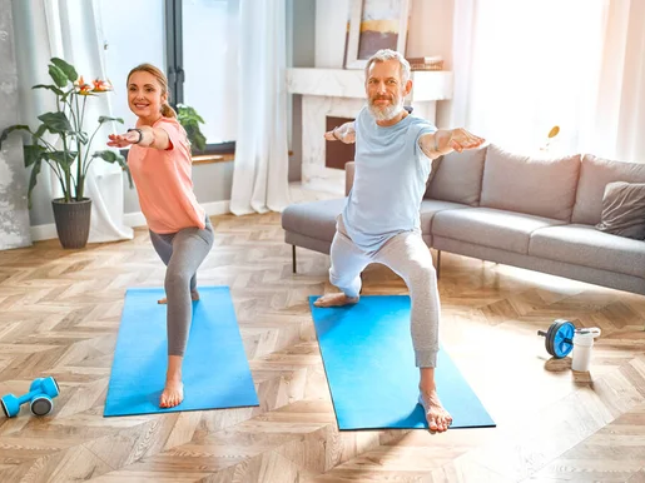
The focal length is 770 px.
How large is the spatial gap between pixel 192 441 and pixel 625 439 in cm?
152

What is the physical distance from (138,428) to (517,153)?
10.3 ft

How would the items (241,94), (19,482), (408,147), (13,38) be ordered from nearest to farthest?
(19,482) → (408,147) → (13,38) → (241,94)

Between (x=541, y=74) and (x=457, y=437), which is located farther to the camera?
(x=541, y=74)

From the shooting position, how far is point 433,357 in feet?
9.50

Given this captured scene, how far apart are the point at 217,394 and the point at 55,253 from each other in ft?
8.52

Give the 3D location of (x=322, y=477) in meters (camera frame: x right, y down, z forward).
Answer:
(0.00, 0.75, 2.46)

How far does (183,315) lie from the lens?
3.02 metres

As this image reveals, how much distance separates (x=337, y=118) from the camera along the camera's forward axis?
653 centimetres

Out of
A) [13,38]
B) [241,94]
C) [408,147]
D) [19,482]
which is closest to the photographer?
[19,482]

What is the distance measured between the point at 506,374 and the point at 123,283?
7.60ft

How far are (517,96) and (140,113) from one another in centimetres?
317

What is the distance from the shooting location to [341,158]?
658 cm

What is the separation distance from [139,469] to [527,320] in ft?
7.39

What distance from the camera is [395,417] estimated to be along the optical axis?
9.38 ft

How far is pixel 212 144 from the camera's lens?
6.59 metres

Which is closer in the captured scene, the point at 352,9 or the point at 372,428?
the point at 372,428

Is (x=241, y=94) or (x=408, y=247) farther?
(x=241, y=94)

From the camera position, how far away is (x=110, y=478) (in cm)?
242

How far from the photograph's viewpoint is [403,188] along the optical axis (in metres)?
3.06

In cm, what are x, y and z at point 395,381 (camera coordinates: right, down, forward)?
(30, 57, 318)

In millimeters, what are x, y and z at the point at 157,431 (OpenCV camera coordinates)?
(-587, 674, 2742)

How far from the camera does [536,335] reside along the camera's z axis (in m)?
3.76
